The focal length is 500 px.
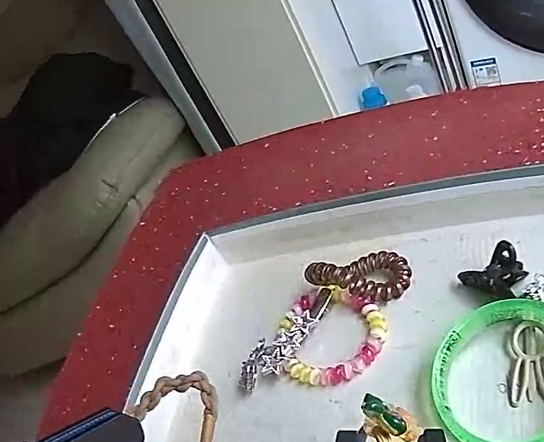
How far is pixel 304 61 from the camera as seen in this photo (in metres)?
0.996

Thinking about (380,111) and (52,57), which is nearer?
(380,111)

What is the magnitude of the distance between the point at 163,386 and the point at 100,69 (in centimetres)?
129.7

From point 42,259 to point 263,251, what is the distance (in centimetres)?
86.2

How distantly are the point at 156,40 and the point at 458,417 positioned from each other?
1.052 metres

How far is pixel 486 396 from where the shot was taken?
200mm

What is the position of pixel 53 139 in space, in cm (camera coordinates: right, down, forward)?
(-56.5, -22.6, 119.1)

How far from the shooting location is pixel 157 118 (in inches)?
44.77

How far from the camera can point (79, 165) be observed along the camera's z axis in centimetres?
104.9

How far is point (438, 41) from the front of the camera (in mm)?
1035

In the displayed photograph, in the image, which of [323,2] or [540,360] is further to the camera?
[323,2]

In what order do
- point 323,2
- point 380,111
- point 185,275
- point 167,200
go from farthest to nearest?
point 323,2 → point 167,200 → point 380,111 → point 185,275

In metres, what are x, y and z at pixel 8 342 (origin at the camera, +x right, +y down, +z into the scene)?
(-0.770, 0.296, 1.260)

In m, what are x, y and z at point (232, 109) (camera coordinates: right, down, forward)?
(-0.098, -0.258, 1.134)

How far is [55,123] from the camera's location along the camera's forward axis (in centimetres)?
121.6

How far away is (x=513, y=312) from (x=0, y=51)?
1.829m

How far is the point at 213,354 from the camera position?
0.317 meters

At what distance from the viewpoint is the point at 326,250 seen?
339mm

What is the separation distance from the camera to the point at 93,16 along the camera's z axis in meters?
1.364

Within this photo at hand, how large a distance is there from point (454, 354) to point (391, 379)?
1.42 inches

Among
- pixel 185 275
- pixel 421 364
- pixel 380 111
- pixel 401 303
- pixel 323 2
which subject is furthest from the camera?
pixel 323 2

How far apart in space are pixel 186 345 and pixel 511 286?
209 mm

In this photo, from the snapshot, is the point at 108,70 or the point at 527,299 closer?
the point at 527,299
